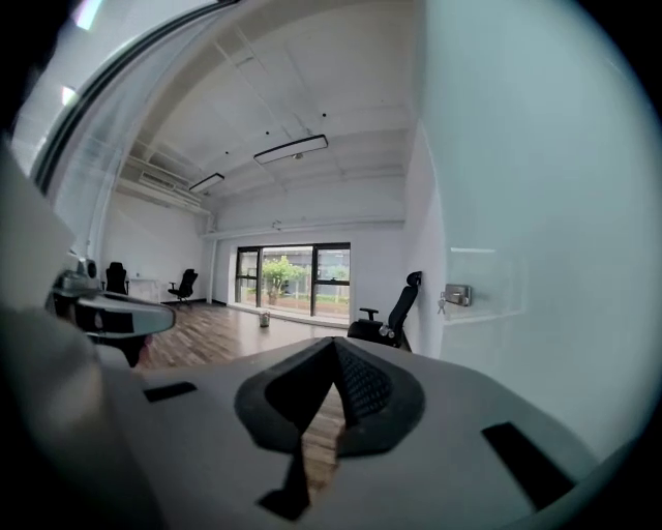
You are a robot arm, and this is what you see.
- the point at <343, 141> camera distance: 238 centimetres
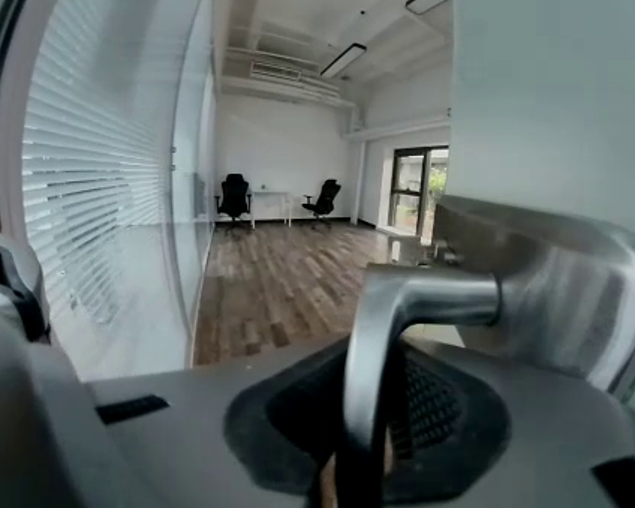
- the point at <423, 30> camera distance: 205 centimetres
